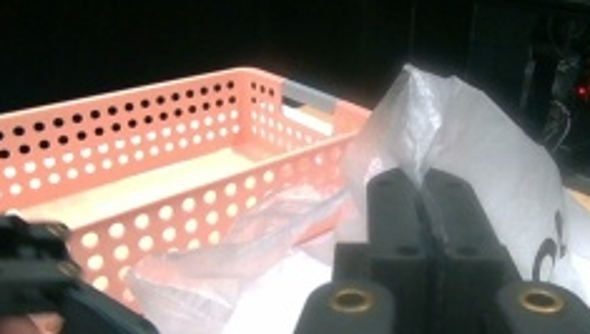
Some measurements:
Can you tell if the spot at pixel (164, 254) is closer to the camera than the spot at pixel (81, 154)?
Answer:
Yep
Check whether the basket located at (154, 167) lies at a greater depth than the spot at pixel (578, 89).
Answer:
Nope
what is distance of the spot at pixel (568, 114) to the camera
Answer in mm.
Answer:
Approx. 1824 millimetres
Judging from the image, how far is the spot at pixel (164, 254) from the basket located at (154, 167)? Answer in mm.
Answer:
Approx. 220 millimetres
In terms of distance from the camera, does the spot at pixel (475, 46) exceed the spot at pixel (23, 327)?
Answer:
Yep
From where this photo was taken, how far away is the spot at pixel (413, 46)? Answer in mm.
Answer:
Approx. 1550 millimetres
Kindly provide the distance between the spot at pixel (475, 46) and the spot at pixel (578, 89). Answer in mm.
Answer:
Approx. 611 millimetres
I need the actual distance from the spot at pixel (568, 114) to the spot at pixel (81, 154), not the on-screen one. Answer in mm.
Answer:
Approx. 1761 millimetres
